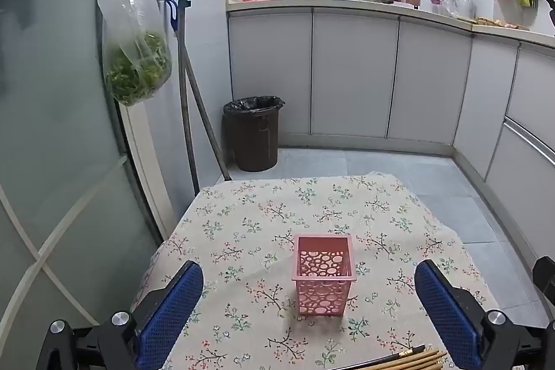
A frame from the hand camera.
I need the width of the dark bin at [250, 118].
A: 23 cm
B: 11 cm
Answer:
A: 23 cm
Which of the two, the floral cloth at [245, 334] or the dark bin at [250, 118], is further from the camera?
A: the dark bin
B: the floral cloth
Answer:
A: the dark bin
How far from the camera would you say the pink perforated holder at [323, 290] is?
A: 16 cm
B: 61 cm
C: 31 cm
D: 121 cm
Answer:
C: 31 cm
